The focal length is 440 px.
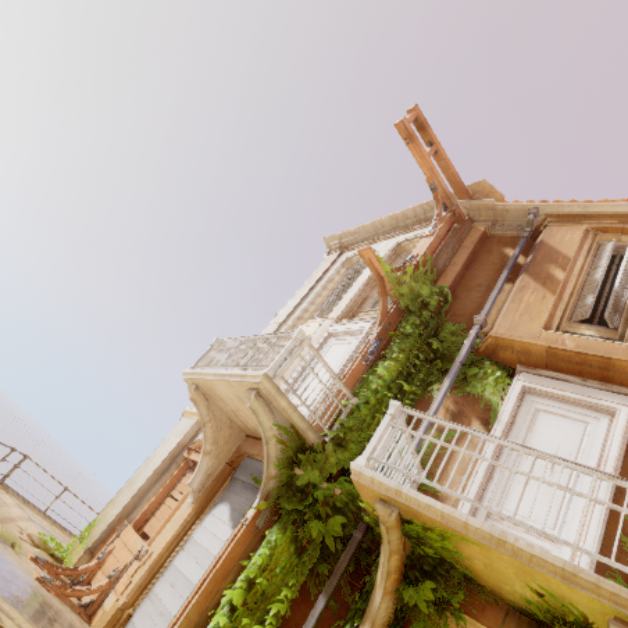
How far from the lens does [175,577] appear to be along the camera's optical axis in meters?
8.22

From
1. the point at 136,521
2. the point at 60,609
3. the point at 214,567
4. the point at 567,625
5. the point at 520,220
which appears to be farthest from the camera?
the point at 520,220

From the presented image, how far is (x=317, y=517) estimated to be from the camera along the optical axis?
7133mm

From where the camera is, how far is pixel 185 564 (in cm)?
833

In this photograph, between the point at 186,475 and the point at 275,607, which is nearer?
the point at 275,607

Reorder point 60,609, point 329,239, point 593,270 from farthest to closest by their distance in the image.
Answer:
point 329,239, point 593,270, point 60,609

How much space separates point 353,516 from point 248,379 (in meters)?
2.72

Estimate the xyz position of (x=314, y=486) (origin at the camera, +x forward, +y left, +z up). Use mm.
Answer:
(7402, 39, -2808)

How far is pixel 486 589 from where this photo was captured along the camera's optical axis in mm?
5878

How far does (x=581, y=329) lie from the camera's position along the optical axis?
8569 millimetres

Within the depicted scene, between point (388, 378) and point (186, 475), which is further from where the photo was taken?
point (186, 475)

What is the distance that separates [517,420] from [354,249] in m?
9.23

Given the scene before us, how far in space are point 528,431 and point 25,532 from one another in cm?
1099

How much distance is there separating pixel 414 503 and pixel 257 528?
10.6 feet

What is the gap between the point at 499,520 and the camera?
22.2 feet

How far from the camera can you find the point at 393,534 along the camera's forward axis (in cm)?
576

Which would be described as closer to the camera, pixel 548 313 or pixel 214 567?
pixel 214 567

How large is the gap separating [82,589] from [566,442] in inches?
358

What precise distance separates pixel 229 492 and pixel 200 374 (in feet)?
8.30

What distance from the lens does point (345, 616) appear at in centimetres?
650

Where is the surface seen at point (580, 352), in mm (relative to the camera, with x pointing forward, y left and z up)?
(7829, -4260, -602)

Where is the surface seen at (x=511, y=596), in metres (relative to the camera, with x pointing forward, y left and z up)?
(5.55, -2.23, -3.24)

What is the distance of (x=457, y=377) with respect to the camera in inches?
351
